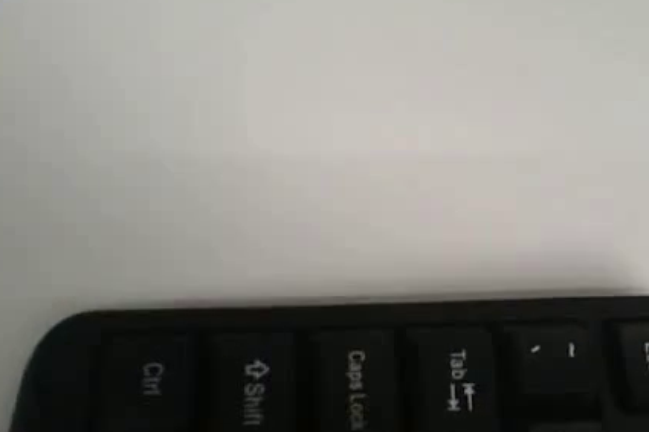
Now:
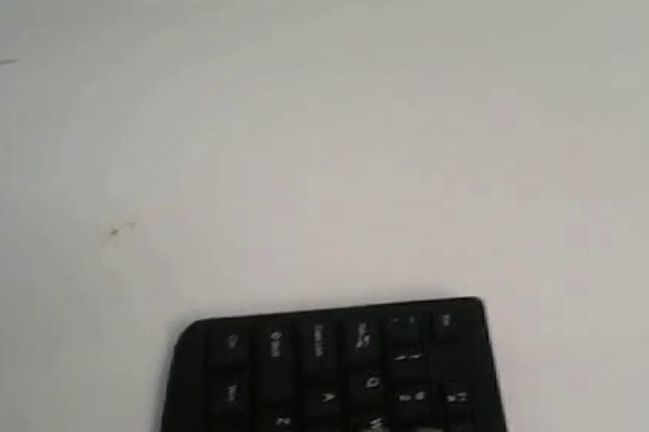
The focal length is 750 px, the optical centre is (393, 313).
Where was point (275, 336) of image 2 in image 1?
[256, 371]
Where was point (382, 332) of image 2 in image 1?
[505, 377]
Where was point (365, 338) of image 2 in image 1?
[465, 390]
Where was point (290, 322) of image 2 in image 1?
[295, 345]
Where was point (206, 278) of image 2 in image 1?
[116, 204]
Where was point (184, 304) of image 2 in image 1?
[62, 262]
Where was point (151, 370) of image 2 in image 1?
out of view
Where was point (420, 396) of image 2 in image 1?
out of view
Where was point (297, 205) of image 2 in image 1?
[316, 52]
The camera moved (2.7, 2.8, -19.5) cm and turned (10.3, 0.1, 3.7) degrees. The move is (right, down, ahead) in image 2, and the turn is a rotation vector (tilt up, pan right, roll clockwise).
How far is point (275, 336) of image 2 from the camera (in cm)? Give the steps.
Match in image 1: (256, 371)
Lens distortion: small
With the camera's turn undone = (256, 371) rotated by (-10.3, -0.1, -3.7) degrees = (259, 519)
Parallax in y = 519 - 336 = 183 px
Pixels from centre = 519 - 313 = 206 px
Depth = (focal length * move down - pixels from centre * move ahead) / parallax = (750 * 2.8 - 206 * (-19.5)) / 183 = (2100 - (-4017)) / 183 = 6117 / 183 = 33.4 cm
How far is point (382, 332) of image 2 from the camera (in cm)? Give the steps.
Match in image 1: (505, 377)
Lens distortion: small
With the camera's turn undone = (505, 377) rotated by (-10.3, -0.1, -3.7) degrees = (516, 509)
Parallax in y = 509 - 332 = 177 px
Pixels from centre = 509 - 313 = 196 px
Depth = (focal length * move down - pixels from centre * move ahead) / parallax = (750 * 2.8 - 196 * (-19.5)) / 177 = (2100 - (-3822)) / 177 = 5922 / 177 = 33.5 cm
